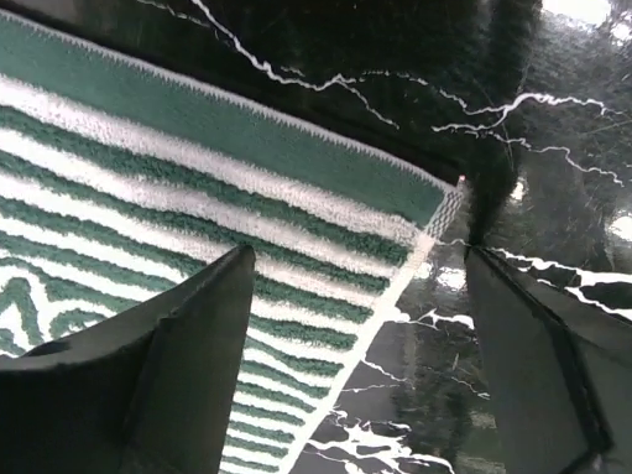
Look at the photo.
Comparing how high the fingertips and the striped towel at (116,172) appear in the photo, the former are lower.
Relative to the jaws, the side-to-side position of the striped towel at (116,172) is 0.069 metres left.
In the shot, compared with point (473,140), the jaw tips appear lower.
